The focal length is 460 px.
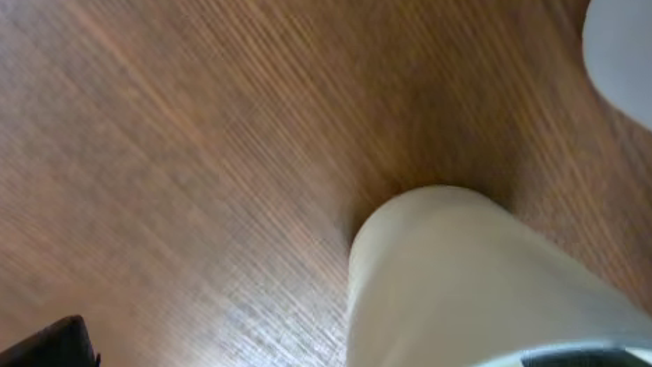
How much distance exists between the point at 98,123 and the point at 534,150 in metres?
0.138

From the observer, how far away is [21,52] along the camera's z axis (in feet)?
0.413

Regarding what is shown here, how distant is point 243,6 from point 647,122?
0.113 meters

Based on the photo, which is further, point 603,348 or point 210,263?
point 210,263

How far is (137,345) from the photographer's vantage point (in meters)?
0.171

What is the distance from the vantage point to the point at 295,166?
14.6 centimetres

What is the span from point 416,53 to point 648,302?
0.138 m

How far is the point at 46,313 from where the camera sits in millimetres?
163

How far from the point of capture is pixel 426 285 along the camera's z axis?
0.098 m

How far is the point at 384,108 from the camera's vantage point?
0.460 ft

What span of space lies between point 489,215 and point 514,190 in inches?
1.35

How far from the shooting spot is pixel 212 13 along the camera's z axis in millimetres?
126

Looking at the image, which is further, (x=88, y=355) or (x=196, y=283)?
(x=196, y=283)

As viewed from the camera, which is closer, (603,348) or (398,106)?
(603,348)

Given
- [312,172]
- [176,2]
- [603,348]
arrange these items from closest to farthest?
[603,348]
[176,2]
[312,172]

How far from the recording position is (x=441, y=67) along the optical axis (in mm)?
137

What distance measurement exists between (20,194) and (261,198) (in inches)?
3.07

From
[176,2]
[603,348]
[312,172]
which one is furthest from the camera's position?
[312,172]

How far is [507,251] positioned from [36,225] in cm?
14.4

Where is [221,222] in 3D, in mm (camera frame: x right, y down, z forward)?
(-35, 13, 152)

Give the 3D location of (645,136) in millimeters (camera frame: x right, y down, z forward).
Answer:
(105, -16, 151)

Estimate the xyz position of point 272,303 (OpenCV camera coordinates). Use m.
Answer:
(-0.020, 0.044, 0.167)

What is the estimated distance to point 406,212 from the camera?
0.138m
